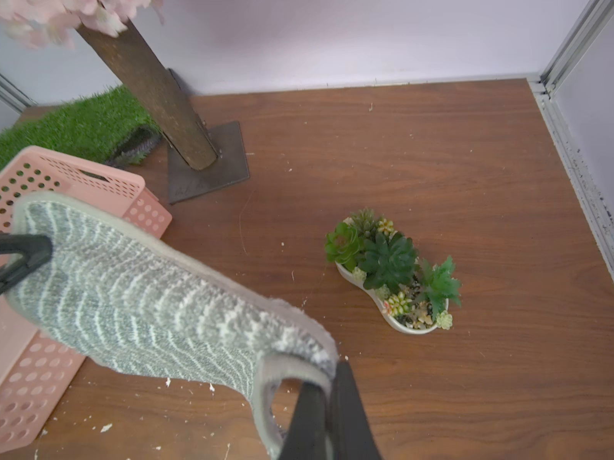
The z-distance from the camera to the point at (162, 428) is 0.324 metres.
The camera sees the point at (213, 244) at a depth of 0.421 metres.
In this image, the depth of the point at (464, 117) is roughly 0.453 metres.
The z-distance from the camera to the point at (164, 197) is 0.480 metres.
When the point at (392, 54) and the point at (154, 106) are compared by distance to the camera, the closer is the point at (154, 106).
